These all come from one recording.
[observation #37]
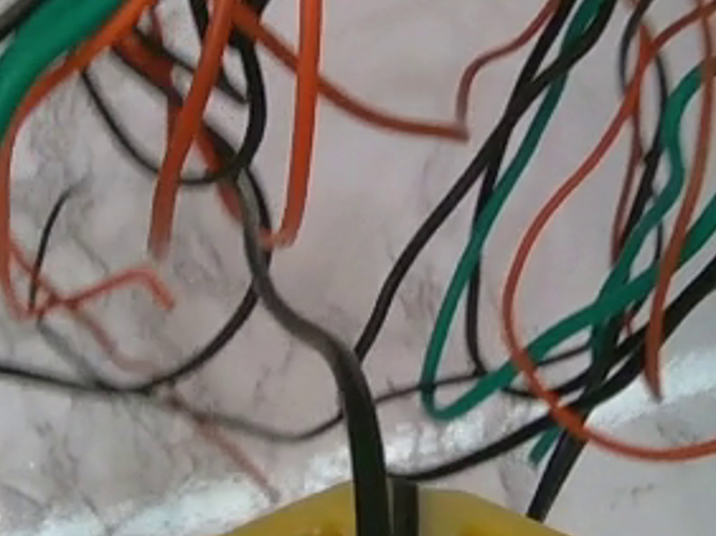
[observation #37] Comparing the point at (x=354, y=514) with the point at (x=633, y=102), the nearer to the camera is the point at (x=354, y=514).
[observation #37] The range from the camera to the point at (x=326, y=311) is 303 mm.
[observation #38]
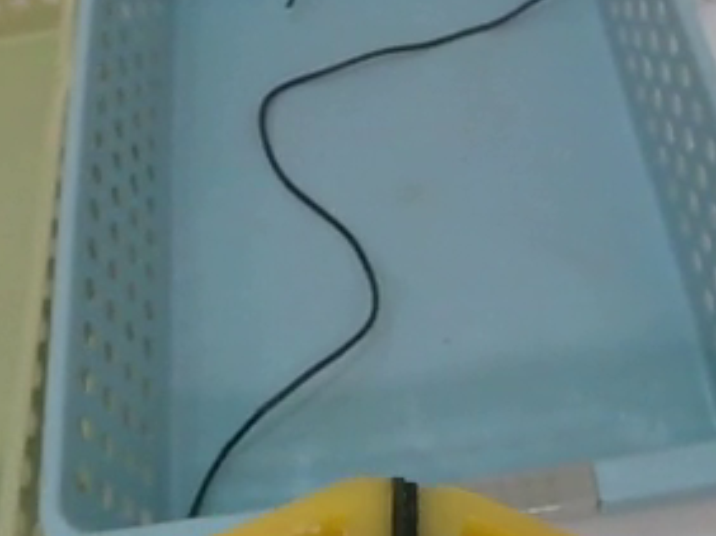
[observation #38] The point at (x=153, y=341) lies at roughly 363 mm from the camera.
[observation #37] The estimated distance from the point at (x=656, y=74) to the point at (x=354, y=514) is 265 mm.
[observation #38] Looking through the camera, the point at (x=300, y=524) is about 84 mm away.
